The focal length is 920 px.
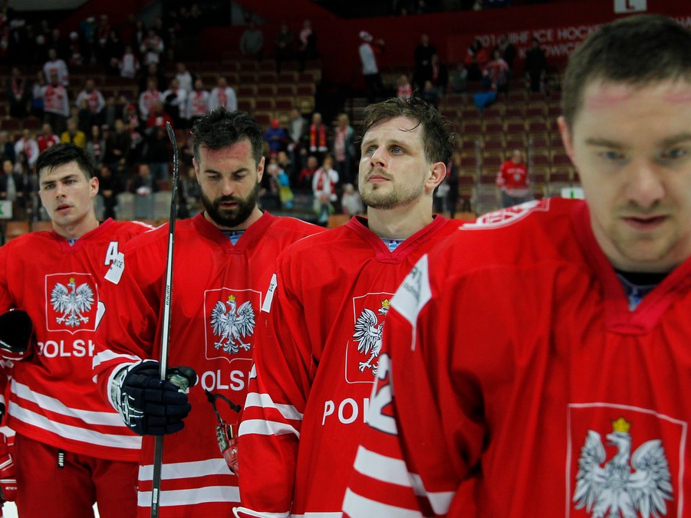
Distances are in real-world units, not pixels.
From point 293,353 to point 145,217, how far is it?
29.5 feet

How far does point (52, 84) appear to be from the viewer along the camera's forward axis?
16059 millimetres

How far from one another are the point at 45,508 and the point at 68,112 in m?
13.7

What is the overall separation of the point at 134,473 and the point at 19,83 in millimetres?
14437

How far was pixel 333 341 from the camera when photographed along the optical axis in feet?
7.48

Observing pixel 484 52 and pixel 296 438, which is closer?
pixel 296 438

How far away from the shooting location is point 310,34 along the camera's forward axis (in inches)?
698

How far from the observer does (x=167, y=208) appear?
11.1 metres

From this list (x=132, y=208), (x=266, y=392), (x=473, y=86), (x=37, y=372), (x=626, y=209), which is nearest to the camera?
(x=626, y=209)

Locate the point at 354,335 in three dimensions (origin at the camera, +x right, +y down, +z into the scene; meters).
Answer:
(0.02, 0.19, 2.27)

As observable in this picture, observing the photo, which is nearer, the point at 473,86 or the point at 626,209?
the point at 626,209

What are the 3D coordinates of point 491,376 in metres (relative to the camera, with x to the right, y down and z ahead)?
(0.20, 0.16, 1.28)

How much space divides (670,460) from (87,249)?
274 centimetres

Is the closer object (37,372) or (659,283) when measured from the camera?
(659,283)

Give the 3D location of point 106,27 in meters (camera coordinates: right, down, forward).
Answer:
(-4.71, -4.55, 17.99)

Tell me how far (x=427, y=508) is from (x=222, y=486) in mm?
1779

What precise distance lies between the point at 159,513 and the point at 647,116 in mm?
2193

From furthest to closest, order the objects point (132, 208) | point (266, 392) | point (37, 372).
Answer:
point (132, 208), point (37, 372), point (266, 392)

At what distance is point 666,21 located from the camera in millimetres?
1251

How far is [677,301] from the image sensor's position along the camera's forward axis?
4.05 feet

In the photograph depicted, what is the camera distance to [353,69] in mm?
18539

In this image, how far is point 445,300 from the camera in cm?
131

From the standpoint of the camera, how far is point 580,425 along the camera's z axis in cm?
122
